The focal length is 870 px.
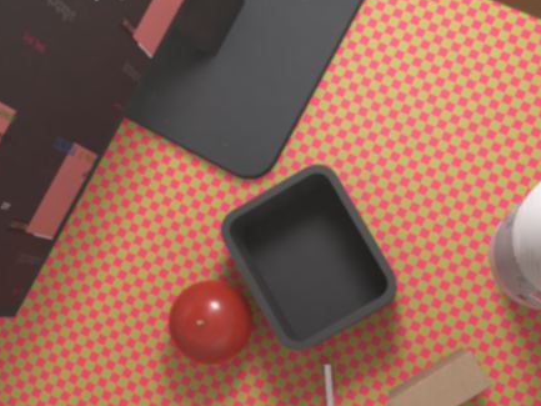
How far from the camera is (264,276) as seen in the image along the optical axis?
733 mm

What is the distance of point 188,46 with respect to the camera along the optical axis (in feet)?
2.503

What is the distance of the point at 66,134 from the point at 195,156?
221mm

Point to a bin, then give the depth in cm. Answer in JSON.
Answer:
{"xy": [309, 257], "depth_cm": 73.0}

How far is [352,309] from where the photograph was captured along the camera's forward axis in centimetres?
71.8

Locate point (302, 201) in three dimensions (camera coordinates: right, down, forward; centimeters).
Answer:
(2.8, -0.1, 73.7)

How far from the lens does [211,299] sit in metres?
0.680

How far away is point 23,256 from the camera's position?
0.574 metres

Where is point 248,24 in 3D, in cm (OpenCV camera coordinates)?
(-1.9, -15.5, 75.7)

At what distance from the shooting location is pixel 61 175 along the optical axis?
56.8 cm

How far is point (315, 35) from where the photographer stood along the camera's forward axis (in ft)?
2.452

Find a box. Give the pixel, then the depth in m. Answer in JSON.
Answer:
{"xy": [437, 390], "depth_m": 0.610}

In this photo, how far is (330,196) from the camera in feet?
2.407
